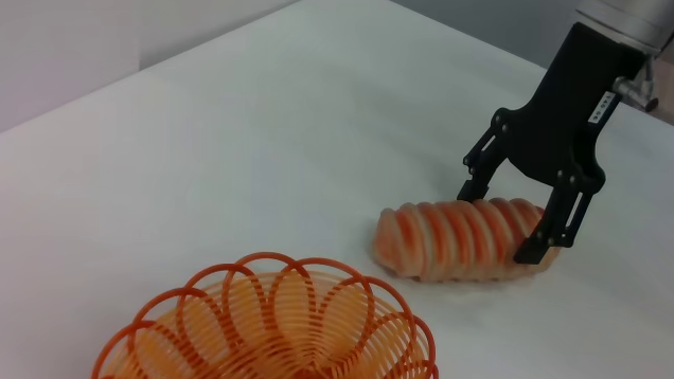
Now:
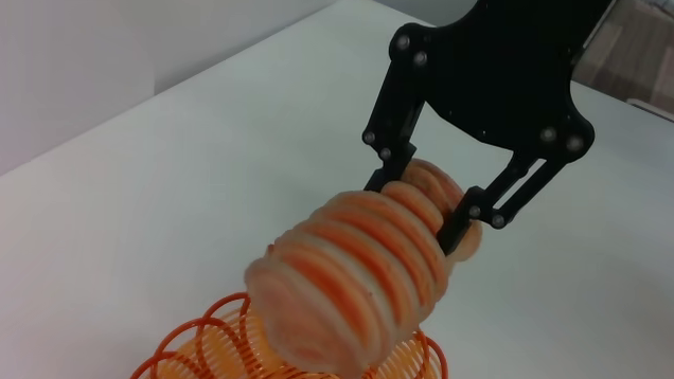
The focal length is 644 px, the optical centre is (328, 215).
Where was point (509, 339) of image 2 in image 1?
[496, 324]
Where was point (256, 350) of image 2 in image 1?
[239, 324]
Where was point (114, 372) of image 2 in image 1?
[90, 343]
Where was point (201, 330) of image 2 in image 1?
[183, 300]
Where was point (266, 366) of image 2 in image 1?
[248, 342]
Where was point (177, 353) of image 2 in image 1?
[156, 322]
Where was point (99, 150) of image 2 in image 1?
[81, 122]
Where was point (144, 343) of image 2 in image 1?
[122, 316]
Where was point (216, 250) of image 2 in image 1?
[200, 226]
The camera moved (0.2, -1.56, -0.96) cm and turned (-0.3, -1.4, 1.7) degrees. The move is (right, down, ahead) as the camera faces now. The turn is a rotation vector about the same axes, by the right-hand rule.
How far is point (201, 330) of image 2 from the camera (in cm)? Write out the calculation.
Match in image 1: (183, 300)
Lens distortion: small
With the camera's turn undone = (183, 300) rotated by (0.3, 1.4, -1.7) degrees = (202, 300)
Parallax in y = 300 - 330 = -30 px
Pixels from centre = 300 - 215 = 85 px
Depth = (focal length * move down - pixels from centre * move ahead) / parallax = (644 * (-1.56) - 85 * (-0.96)) / (-30) = (-1004.64 - (-81.6)) / (-30) = -923.04 / (-30) = 30.8 cm
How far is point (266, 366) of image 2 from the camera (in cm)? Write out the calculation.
Match in image 1: (248, 342)
Lens distortion: small
With the camera's turn undone = (248, 342) rotated by (0.3, 1.4, -1.7) degrees = (268, 340)
Parallax in y = 340 - 366 = -26 px
Pixels from centre = 340 - 215 = 125 px
Depth = (focal length * move down - pixels from centre * move ahead) / parallax = (644 * (-1.56) - 125 * (-0.96)) / (-26) = (-1004.64 - (-120)) / (-26) = -884.64 / (-26) = 34.0 cm
